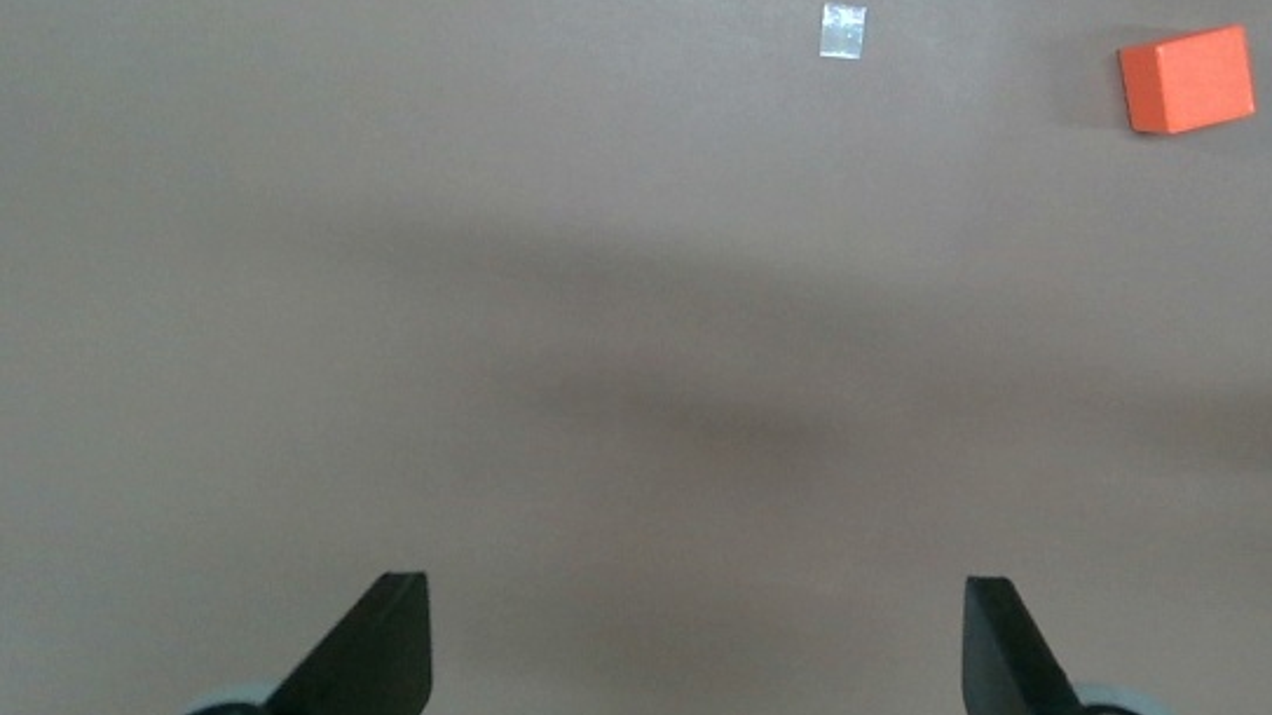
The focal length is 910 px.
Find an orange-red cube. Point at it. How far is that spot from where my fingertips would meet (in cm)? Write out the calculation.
Where the fingertips would meet: at (699, 597), depth ≈ 16.4 cm
Orange-red cube: at (1188, 80), depth ≈ 48.7 cm
Forward = object depth - fingertip depth = 48.7 - 16.4 = 32.3 cm
Right of the fingertips ≈ 24.3 cm
Down from the fingertips ≈ -15.6 cm
Distance = sqrt(forward^2 + right^2 + down^2) = sqrt(32.3^2 + 24.3^2 + (-15.6)^2) = 43.3 cm
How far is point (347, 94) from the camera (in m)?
0.521
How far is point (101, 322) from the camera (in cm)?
53.8
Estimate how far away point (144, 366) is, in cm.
54.4
